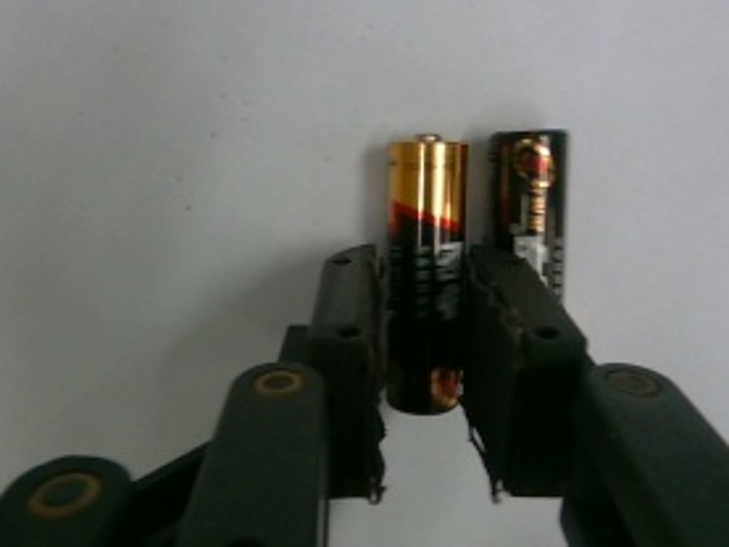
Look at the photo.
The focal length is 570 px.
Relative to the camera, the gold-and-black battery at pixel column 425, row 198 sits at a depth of 87 millimeters.
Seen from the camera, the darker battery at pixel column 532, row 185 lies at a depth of 102 millimeters.
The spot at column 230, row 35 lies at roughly 100 millimeters from the camera.
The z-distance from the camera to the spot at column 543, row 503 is 127 millimeters.
